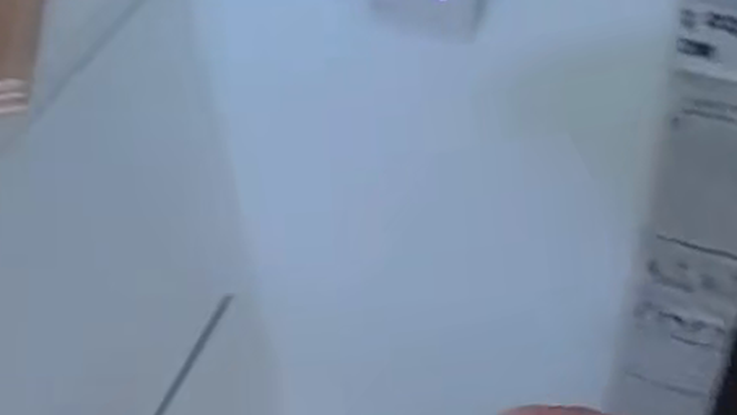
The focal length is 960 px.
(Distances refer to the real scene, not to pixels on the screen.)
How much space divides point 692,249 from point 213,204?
430mm

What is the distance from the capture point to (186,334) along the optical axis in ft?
2.967

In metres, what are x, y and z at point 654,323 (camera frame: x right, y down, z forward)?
(0.259, 0.104, 0.866)

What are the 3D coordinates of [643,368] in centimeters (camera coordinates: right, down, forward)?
(27.1, 15.8, 94.3)

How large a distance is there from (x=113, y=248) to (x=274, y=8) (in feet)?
0.844

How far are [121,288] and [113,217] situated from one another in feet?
0.210

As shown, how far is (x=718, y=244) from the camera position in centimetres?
76.7

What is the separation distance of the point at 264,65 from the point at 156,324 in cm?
25.6

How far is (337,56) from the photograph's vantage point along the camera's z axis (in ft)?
2.880

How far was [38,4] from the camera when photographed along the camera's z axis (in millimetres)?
676

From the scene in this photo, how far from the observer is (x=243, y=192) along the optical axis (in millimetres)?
915

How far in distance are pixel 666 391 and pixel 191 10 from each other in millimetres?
580

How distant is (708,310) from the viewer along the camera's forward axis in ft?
2.711

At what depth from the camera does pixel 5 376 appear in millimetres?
751

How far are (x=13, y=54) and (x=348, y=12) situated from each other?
327 mm

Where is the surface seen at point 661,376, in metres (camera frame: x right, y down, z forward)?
(0.286, 0.165, 0.935)

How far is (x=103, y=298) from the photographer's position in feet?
2.715

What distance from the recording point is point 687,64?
0.666 m
